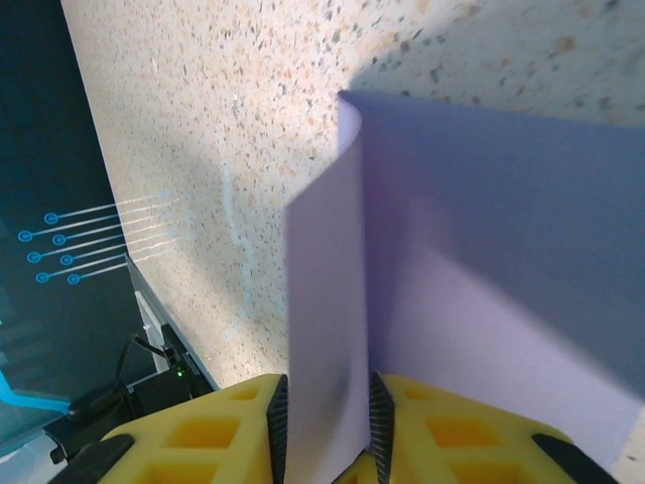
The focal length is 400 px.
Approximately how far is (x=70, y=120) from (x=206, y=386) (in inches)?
16.63

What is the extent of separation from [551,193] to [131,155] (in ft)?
1.393

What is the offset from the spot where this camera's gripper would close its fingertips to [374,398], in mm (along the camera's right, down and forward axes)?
(10, -1, -7)

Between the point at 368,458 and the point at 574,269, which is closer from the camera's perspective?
the point at 574,269

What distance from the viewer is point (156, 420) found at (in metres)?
0.067

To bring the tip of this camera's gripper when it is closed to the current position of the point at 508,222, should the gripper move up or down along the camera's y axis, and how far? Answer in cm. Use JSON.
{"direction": "up", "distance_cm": 4.0}

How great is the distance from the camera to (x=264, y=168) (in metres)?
0.187

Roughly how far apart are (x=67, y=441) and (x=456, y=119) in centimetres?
43.7

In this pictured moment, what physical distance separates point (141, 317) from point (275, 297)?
61.9cm

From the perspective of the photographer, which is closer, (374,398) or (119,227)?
(374,398)

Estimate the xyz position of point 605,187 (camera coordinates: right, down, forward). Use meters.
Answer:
(0.055, -0.012, 0.077)

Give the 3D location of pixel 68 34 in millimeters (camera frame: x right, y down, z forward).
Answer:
(-337, -278, 514)

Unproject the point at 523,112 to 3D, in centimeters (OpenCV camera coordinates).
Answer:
(4.3, -2.9, 8.5)

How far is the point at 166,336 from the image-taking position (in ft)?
1.694

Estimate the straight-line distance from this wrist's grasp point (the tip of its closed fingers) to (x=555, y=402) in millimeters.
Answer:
57

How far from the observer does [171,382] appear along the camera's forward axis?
1.473 feet

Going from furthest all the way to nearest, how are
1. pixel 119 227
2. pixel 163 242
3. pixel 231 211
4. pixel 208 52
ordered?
1. pixel 119 227
2. pixel 163 242
3. pixel 231 211
4. pixel 208 52

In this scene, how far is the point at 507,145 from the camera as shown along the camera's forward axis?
90mm

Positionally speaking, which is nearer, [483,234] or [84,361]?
[483,234]

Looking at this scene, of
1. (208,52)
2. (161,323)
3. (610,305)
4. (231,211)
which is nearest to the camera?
(610,305)

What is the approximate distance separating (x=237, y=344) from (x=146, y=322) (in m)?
0.470

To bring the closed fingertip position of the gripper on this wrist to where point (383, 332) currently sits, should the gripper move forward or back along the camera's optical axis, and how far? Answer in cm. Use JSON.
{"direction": "forward", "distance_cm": 5.5}

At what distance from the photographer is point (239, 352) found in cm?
30.9

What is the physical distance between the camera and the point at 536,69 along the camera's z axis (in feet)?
0.265

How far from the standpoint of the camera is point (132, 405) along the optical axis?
41.8 cm

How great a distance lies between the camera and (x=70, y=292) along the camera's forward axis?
25.69 inches
